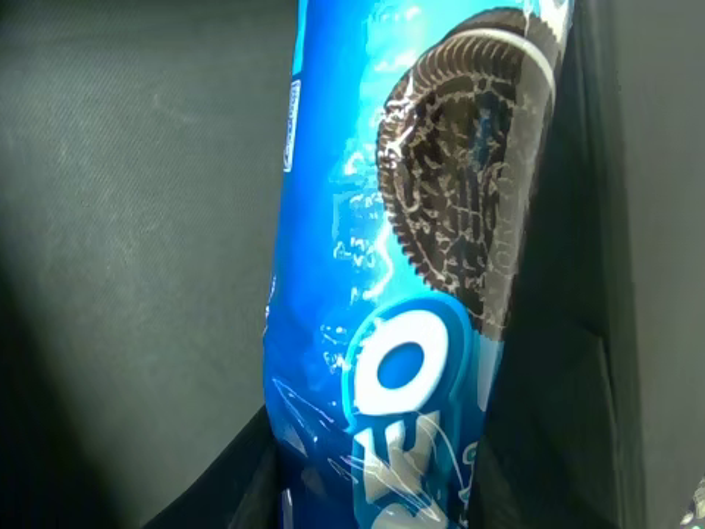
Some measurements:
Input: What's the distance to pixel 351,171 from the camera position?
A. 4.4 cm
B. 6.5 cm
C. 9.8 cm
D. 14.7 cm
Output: B
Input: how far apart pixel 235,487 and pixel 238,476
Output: 0.2 cm
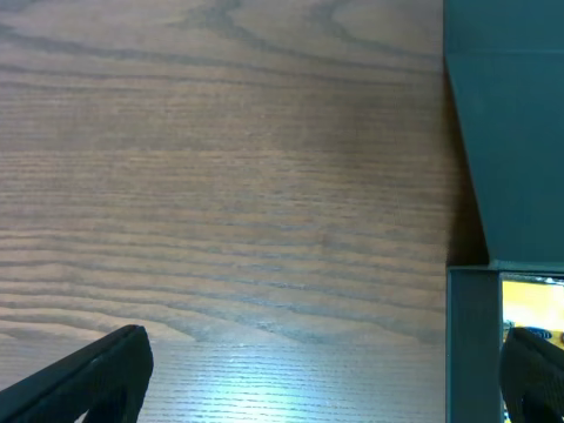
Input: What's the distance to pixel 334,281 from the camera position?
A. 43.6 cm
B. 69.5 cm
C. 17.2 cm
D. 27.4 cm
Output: D
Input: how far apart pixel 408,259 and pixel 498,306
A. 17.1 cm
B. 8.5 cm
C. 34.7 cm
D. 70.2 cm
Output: B
